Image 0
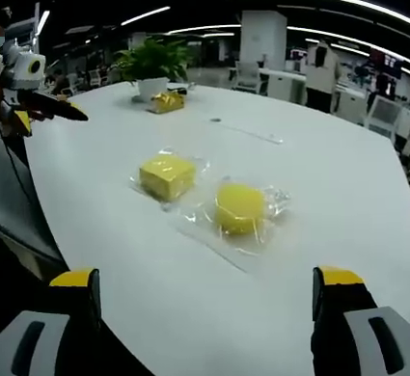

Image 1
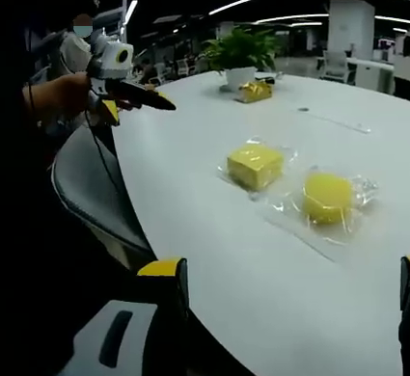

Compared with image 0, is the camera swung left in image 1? yes
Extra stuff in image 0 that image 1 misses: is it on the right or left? right
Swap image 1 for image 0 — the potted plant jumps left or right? left
